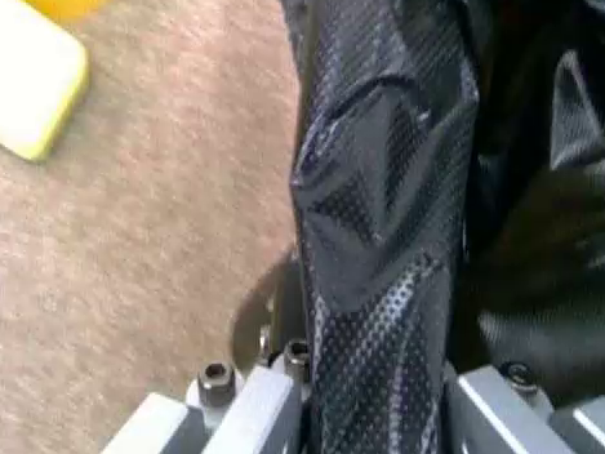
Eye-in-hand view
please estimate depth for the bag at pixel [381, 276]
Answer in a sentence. It's roughly 3.4 inches from the lens.
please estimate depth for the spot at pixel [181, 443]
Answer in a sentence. It's roughly 3.0 inches from the lens.
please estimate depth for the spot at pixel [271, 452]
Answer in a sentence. It's roughly 2.9 inches from the lens.
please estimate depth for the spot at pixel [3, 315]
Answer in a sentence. It's roughly 10.1 inches from the lens.
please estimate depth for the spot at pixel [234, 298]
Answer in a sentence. It's roughly 12.3 inches from the lens.
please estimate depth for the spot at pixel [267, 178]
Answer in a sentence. It's roughly 13.7 inches from the lens.
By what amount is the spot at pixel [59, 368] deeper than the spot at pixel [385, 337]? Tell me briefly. 6.9 inches more distance.
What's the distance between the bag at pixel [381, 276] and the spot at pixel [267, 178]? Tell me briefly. Close to 10.5 inches.
